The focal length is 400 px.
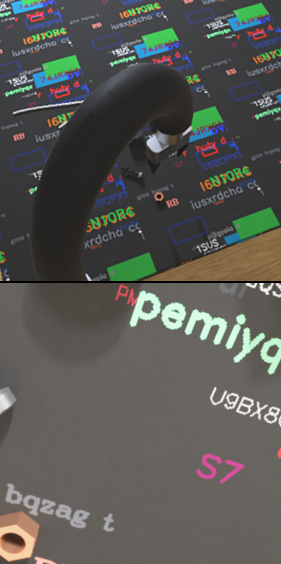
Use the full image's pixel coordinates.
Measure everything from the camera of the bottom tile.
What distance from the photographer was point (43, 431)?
17.5 cm

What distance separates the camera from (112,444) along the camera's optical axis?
178 millimetres

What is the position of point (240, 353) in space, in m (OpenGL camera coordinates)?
(0.040, 0.028, -0.162)

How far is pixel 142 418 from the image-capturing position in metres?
0.173

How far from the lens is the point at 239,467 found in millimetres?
183

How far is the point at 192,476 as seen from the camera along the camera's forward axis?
185 millimetres

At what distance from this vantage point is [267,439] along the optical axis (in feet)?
0.583

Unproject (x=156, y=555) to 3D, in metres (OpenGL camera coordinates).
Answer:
(0.008, -0.066, -0.204)

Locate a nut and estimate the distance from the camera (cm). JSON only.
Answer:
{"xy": [12, 544], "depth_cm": 19.6}

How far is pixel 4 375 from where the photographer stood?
0.540ft

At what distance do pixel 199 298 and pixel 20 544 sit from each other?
141mm

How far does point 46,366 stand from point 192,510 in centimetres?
9.5

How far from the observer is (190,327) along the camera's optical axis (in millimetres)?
157
